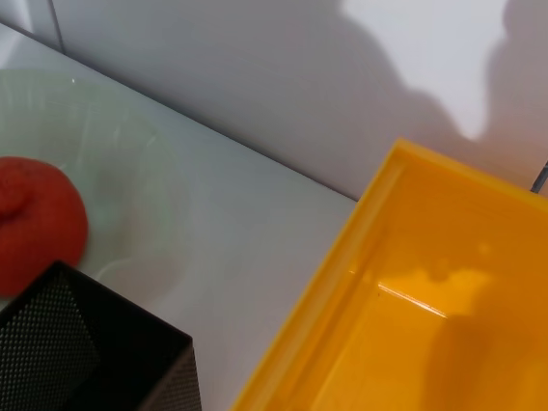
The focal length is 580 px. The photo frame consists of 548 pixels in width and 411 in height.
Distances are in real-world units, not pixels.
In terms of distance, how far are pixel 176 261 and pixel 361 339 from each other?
0.129m

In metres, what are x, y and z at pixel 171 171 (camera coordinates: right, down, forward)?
(-0.073, -0.024, 0.420)

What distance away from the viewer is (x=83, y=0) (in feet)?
1.517

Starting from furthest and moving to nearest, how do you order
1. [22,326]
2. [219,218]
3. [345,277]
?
[219,218] → [345,277] → [22,326]

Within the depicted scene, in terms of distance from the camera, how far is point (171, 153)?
1.406 ft

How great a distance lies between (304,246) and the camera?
0.399 m

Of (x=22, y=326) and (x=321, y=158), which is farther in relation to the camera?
(x=321, y=158)

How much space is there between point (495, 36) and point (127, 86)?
0.316 meters

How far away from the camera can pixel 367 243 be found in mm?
312

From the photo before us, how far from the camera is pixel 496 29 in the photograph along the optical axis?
0.294 m

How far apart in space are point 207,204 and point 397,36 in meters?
0.175

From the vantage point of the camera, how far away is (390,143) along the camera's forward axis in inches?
15.06

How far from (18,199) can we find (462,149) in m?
0.262

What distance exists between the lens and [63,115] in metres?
0.417

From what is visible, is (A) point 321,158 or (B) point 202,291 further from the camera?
(A) point 321,158

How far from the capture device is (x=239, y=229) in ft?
1.330

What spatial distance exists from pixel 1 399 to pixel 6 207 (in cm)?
11.7

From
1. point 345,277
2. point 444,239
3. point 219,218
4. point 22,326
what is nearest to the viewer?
point 22,326

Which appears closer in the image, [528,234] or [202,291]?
[528,234]

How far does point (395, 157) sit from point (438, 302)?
0.359 ft

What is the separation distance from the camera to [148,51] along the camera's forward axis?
0.459m

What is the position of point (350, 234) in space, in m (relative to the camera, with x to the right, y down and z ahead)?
(0.038, 0.015, 0.289)

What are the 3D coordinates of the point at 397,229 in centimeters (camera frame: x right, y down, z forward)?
(7.4, 1.4, 35.0)
